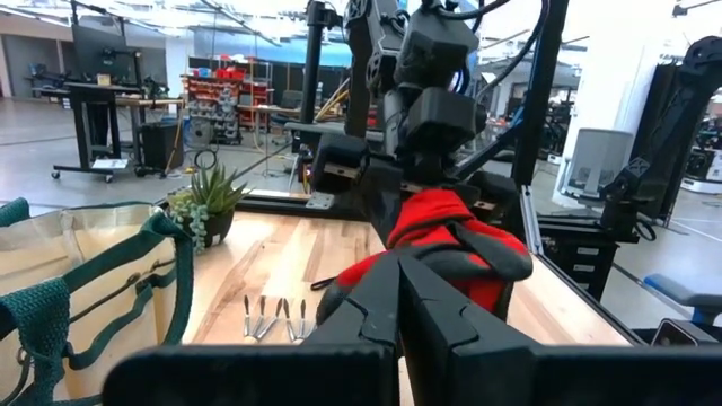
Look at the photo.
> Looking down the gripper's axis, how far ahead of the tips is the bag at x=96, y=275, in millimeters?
Approximately 86 mm
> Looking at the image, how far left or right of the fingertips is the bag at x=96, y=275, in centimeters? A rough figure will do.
17 cm to the left
